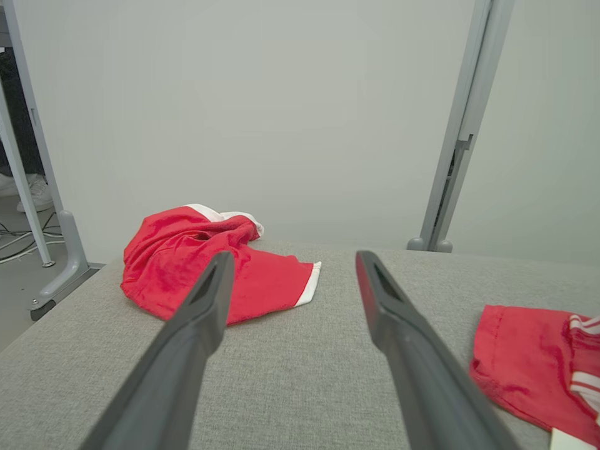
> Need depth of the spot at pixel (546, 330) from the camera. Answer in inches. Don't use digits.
Eleven inches
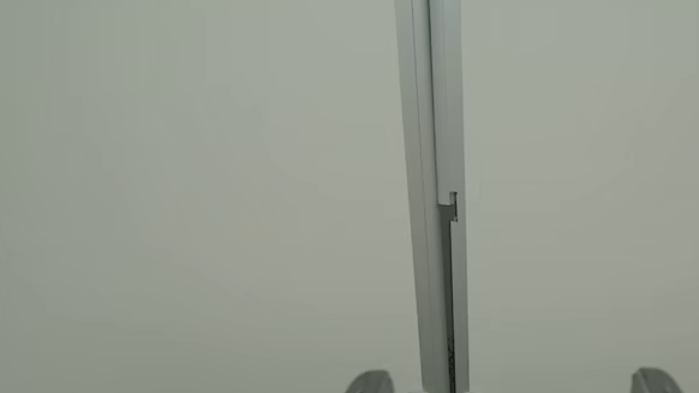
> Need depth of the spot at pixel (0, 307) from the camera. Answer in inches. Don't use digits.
Thirty-eight inches
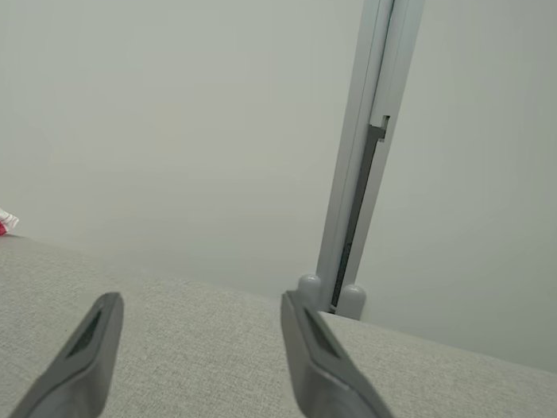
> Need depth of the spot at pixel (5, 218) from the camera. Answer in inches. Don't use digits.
Eighteen inches
